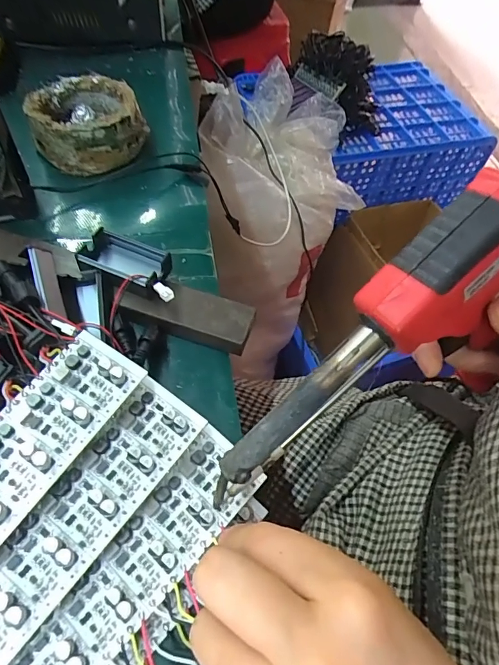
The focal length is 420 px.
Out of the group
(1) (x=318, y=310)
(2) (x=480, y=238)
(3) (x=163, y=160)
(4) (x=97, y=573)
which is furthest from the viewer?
(1) (x=318, y=310)

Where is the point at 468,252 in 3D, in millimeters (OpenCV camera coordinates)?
(84, -31, 162)

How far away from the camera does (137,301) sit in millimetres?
265

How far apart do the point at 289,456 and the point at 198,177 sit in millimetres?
240

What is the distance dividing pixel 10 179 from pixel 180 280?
0.442ft

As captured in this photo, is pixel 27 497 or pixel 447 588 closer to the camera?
pixel 27 497

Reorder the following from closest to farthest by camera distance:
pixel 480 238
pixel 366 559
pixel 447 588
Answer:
pixel 480 238, pixel 447 588, pixel 366 559

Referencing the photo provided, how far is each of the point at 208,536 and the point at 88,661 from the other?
64 millimetres

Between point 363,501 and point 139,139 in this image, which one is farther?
point 139,139

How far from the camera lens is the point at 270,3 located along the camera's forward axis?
1100mm

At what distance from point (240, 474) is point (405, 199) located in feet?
3.54

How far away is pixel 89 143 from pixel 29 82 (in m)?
0.16

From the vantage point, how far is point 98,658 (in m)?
0.17

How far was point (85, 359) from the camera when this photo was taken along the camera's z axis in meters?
0.21

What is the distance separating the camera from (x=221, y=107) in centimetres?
57.4

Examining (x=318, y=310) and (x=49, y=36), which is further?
(x=318, y=310)

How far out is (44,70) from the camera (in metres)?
0.42

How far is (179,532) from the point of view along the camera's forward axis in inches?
7.73

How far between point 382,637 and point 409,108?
123.7 centimetres

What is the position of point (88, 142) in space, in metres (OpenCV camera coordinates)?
(-0.123, -0.145, 0.322)

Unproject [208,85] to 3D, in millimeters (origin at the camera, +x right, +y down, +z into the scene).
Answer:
(-56, -333, 572)

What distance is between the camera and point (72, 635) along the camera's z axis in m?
0.17

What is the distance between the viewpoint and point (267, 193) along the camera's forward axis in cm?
61.6
